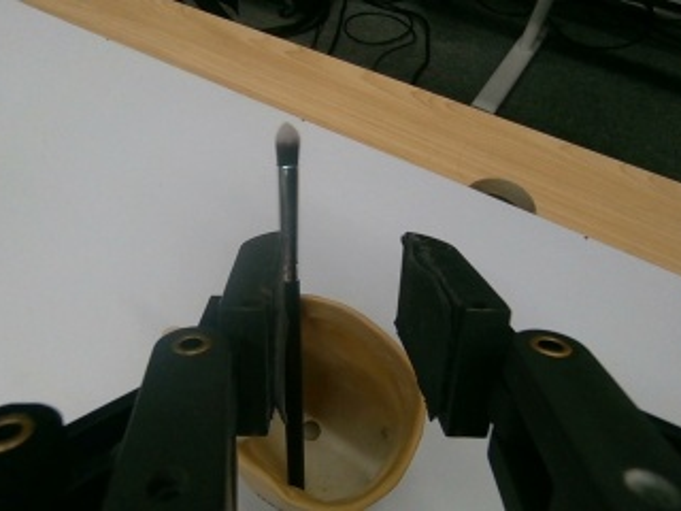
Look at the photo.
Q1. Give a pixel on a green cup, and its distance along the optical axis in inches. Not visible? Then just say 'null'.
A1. null

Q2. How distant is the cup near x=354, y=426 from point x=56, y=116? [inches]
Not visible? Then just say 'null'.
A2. 12.2 inches

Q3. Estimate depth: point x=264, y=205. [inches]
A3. 11.5 inches

